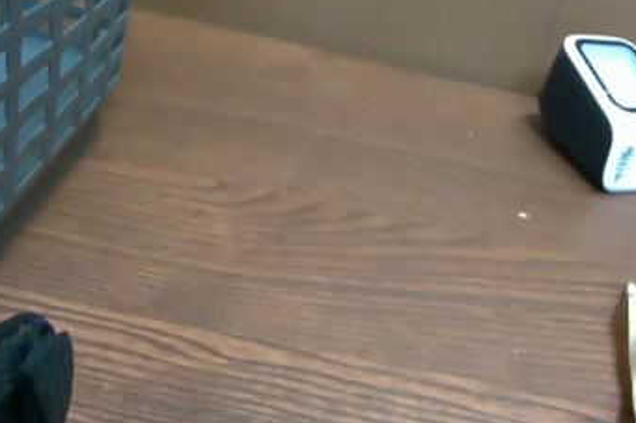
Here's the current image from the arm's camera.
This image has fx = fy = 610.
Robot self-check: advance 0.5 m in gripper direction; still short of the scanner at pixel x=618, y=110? nope
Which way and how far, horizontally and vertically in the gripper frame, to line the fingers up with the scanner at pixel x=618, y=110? 21.1 cm right, 11.8 cm down
